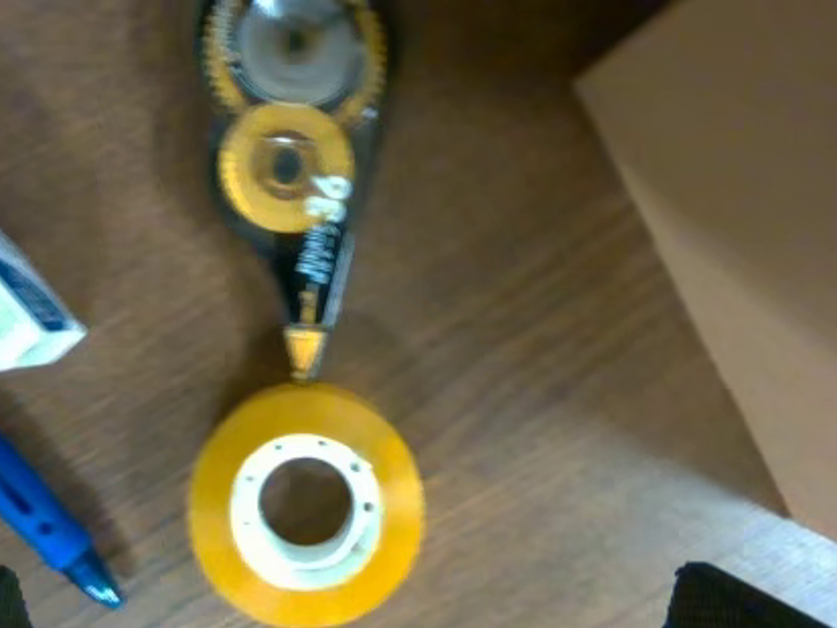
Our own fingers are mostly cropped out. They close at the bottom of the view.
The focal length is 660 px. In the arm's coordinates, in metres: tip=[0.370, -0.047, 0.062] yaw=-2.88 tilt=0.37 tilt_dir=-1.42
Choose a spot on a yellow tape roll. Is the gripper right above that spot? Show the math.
Yellow tape roll: at (311, 586)
Spot straight below the gripper: (340, 488)
Error right in the image: about -0.007 m
Error up in the image: about -0.022 m
Image right, in the arm's axes = (cos(yaw), sin(yaw)) = (cos(-2.88), sin(-2.88)) = (-0.966, -0.259)
Image up, in the arm's axes = (-sin(yaw), cos(yaw)) = (0.259, -0.966)
Move = error right * image right + error up * image up = -0.007 * (-0.966, -0.259) + (-0.022) * (0.259, -0.966) = (0.001, 0.023) m
Target = tip + move = (0.370, -0.047) + (0.001, 0.023) = (0.371, -0.024) m
Length of the move = sqrt(0.001^2 + 0.023^2) = 0.023 m
Lined up (within 0.02 m)? 0.023 >= 0.02, so no
